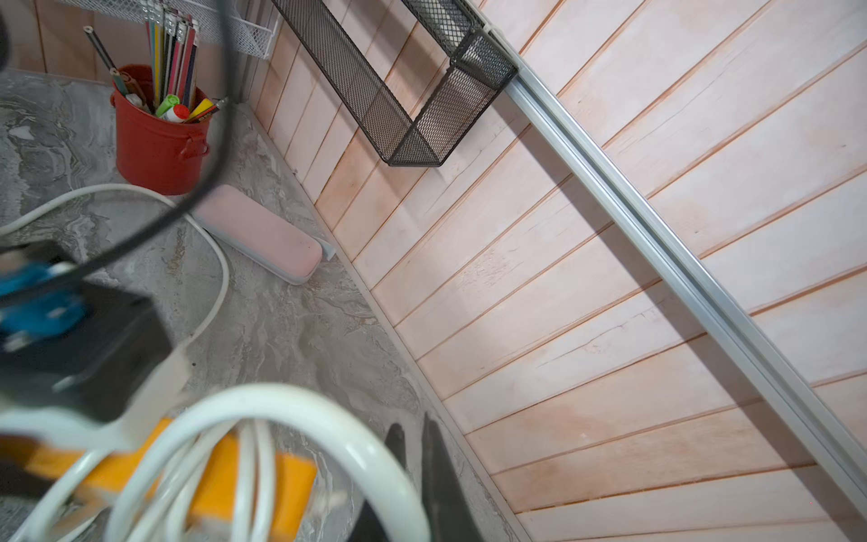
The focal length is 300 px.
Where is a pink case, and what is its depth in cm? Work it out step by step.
Pixel: (230, 215)
Endpoints: (245, 254), (271, 213)
Size in pixels = √((271 − 245)² + (254 − 213)²) = 49 px
Physical size ≈ 6.9 cm
Distance from the camera = focal length × physical size ÷ size in pixels = 300 × 6.9 ÷ 49 = 42.2 cm
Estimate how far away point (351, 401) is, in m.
0.415
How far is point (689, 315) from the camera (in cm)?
32.0
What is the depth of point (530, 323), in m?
0.421
